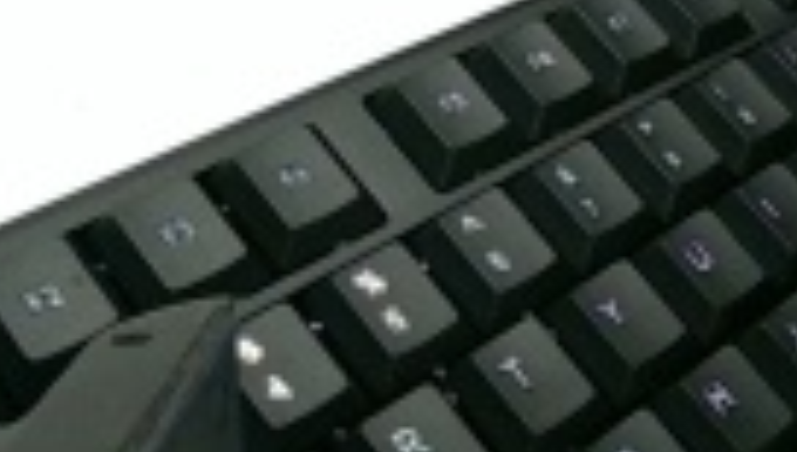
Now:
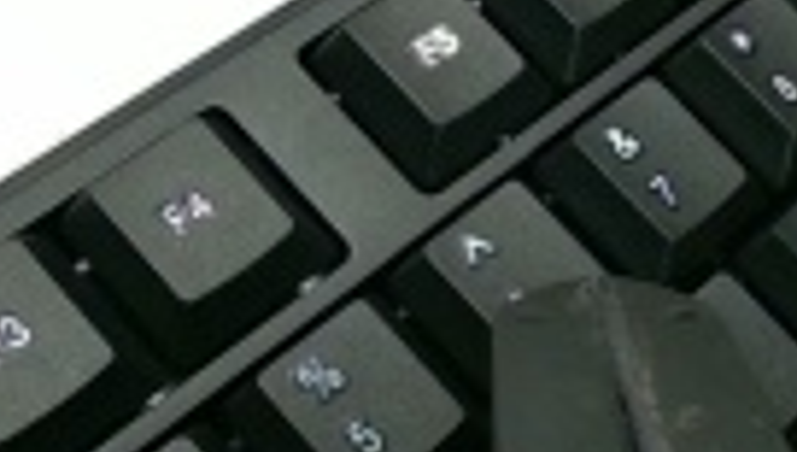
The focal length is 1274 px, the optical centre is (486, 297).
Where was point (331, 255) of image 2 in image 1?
[376, 219]
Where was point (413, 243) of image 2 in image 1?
[430, 218]
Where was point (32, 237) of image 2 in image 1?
[197, 180]
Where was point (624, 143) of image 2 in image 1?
[568, 177]
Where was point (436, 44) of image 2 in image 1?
[453, 102]
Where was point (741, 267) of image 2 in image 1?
[638, 260]
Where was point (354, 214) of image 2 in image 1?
[392, 197]
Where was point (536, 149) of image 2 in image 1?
[510, 175]
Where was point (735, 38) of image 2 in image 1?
[642, 124]
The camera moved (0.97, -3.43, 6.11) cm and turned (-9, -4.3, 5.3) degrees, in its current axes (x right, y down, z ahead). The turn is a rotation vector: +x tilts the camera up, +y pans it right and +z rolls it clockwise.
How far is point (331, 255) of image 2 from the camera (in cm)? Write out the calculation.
Match in image 1: (376, 219)
Lens distortion: small
Corrected for the turn = (376, 219) rotated by (9, 4.3, -5.3) degrees = (454, 22)
Disparity in y = 22 - 255 = -233 px
Pixels from centre = 22 - 297 = -275 px
Depth = (focal length * move down - pixels from centre * move ahead) / disparity = (1274 * (-3.43) - (-275) * 6.11) / (-233) = (-4369.82 - (-1680.25)) / (-233) = -2689.57 / (-233) = 11.5 cm
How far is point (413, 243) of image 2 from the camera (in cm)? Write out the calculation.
Match in image 1: (430, 218)
Lens distortion: small
Corrected for the turn = (430, 218) rotated by (9, 4.3, -5.3) degrees = (509, 15)
Disparity in y = 15 - 243 = -228 px
Pixels from centre = 15 - 297 = -282 px
Depth = (focal length * move down - pixels from centre * move ahead) / disparity = (1274 * (-3.43) - (-282) * 6.11) / (-228) = (-4369.82 - (-1723.02)) / (-228) = -2646.8 / (-228) = 11.6 cm
